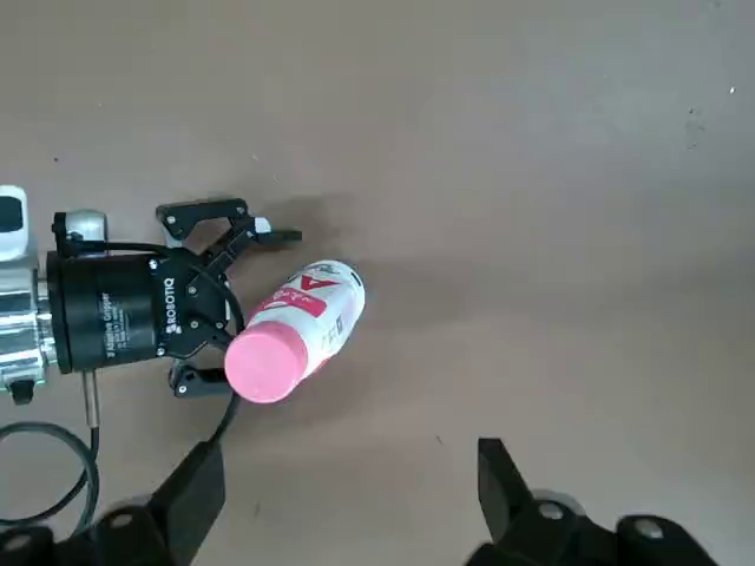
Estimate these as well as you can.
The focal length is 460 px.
The lateral offset of the pink cap from the gripper fingertips is 1.8 in left.
The lateral offset of the bottle from the gripper fingertips is 1.3 in left.
To be level with the bottle, the gripper must still advance 3.6 in.
